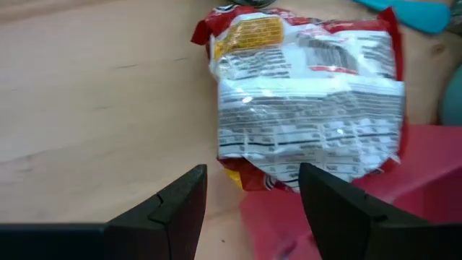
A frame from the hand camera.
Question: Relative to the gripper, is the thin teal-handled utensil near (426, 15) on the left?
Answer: No.

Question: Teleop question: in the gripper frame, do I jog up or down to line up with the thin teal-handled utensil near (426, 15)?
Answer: up

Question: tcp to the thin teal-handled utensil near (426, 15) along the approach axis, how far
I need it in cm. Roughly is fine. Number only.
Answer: 10

